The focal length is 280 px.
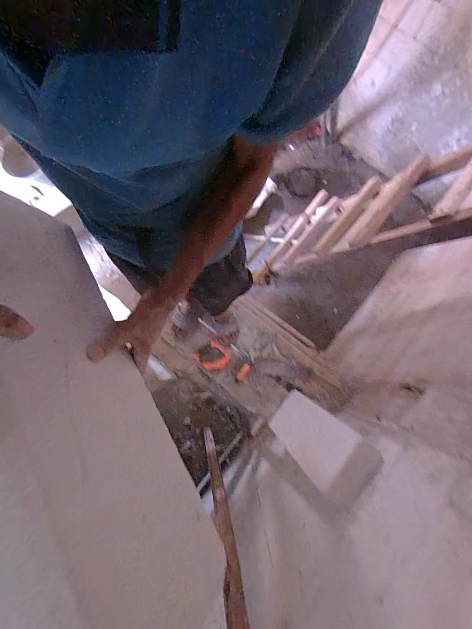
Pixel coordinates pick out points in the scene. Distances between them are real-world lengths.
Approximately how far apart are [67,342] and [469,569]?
28.77 inches

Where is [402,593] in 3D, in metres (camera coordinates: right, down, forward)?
(0.322, 0.543, 0.547)

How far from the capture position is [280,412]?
1267 millimetres

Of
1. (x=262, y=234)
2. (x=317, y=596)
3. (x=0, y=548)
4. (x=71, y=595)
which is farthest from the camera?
(x=262, y=234)

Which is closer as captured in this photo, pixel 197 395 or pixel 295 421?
pixel 295 421

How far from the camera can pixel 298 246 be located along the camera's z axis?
1.386 meters

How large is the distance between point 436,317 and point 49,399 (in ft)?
4.700

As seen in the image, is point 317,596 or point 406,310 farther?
point 406,310

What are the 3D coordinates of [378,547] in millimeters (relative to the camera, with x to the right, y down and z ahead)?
(332, 543, 655)

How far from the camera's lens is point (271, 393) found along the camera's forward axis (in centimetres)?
132.4

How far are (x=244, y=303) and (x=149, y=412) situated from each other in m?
1.060

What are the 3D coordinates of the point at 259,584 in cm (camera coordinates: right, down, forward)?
(7.2, 81.9, 85.4)

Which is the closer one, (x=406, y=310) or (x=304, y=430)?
(x=304, y=430)

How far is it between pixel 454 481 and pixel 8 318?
2.797ft

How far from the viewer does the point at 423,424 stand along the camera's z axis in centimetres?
81.9

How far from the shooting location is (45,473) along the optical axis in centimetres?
24.0

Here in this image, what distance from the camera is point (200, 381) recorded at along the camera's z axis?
260.3cm

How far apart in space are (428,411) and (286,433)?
1.695ft

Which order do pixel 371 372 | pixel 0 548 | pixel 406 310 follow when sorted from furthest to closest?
pixel 406 310
pixel 371 372
pixel 0 548

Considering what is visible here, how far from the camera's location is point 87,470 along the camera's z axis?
0.275 m

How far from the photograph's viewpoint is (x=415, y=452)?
0.775 metres

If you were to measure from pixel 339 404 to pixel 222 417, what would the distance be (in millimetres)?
1443

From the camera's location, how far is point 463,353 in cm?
93.2
